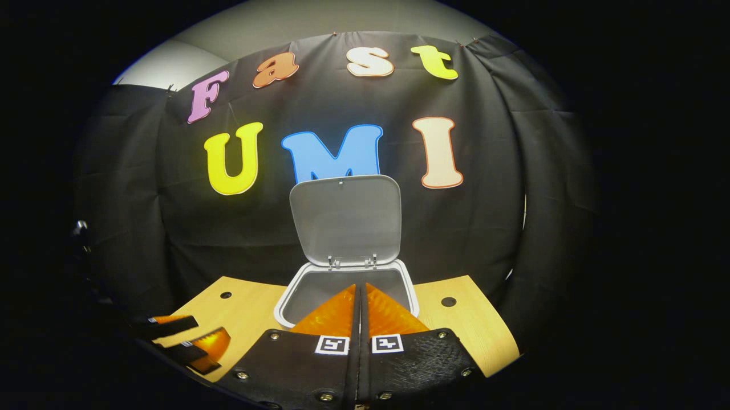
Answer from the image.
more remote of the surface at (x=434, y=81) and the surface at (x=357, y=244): The surface at (x=434, y=81)
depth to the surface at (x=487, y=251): 0.649 m
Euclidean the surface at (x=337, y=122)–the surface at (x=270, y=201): 0.393 m
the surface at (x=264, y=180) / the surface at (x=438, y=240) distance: 0.691 m
